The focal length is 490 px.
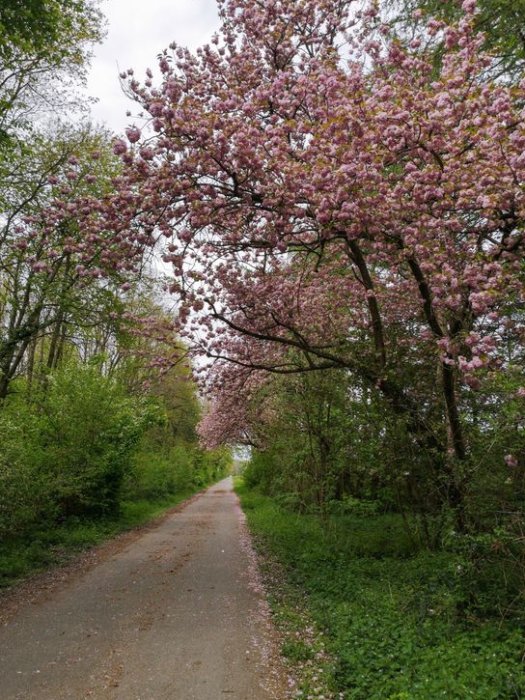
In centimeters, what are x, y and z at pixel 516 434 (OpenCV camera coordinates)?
(273, 90, 531)

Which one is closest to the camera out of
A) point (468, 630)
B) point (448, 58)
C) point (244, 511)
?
point (468, 630)

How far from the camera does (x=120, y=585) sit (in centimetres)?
867

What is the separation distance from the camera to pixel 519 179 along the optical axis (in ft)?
18.3

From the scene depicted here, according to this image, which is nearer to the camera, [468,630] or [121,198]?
[468,630]

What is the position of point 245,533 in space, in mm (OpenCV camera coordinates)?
(-555, 6001, 16172)

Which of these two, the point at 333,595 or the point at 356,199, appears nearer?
the point at 356,199

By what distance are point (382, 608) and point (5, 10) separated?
434 inches

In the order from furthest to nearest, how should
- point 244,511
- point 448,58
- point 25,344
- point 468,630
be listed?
1. point 244,511
2. point 25,344
3. point 448,58
4. point 468,630

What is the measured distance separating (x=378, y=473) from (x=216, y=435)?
656 inches

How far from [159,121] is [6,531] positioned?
27.2 ft

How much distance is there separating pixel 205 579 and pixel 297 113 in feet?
27.7

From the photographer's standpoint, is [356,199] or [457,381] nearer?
[356,199]

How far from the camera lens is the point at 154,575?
9548mm

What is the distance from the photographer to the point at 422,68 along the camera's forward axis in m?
6.72

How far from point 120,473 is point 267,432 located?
6.49 meters

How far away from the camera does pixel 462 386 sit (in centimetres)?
753

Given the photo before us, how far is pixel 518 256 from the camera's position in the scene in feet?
21.6

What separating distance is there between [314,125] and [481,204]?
8.14ft

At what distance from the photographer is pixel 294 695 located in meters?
4.63

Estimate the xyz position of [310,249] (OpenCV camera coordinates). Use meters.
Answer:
(0.75, -1.58, 7.74)

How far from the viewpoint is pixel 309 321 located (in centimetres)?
1074

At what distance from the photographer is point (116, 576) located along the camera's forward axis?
936 centimetres
